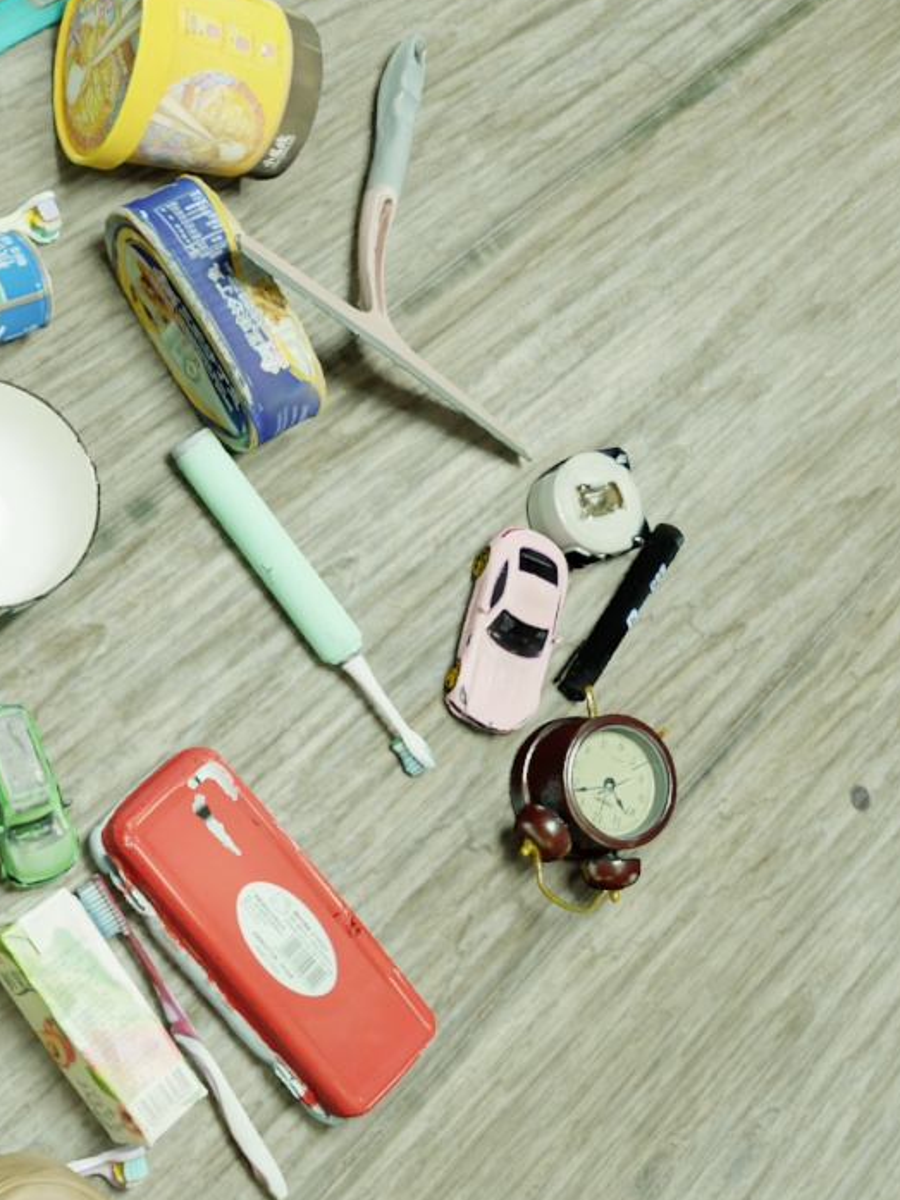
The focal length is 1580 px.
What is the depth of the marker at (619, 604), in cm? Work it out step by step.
Opposite edges: (672, 525), (567, 699)
True size across the line of sight ≈ 12.2 cm
Size in pixels = √((672 − 567)² + (699 − 525)²) = 203 px
Distance = focal length × true size ÷ size in pixels = 1580 × 12.2 ÷ 203 = 95.0 cm
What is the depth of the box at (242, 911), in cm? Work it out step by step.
Opposite edges: (137, 785), (394, 1087)
True size across the line of sight ≈ 20.1 cm
Size in pixels = √((394 − 137)² + (1087 − 785)²) = 397 px
Distance = focal length × true size ÷ size in pixels = 1580 × 20.1 ÷ 397 = 80.0 cm
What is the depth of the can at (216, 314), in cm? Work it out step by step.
Opposite edges: (141, 196), (286, 431)
True size across the line of sight ≈ 14.8 cm
Size in pixels = √((286 − 141)² + (431 − 196)²) = 276 px
Distance = focal length × true size ÷ size in pixels = 1580 × 14.8 ÷ 276 = 84.7 cm
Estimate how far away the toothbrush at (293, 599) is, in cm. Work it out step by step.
Opposite edges: (186, 437), (430, 767)
True size across the line of sight ≈ 22.3 cm
Size in pixels = √((430 − 186)² + (767 − 437)²) = 410 px
Distance = focal length × true size ÷ size in pixels = 1580 × 22.3 ÷ 410 = 85.9 cm
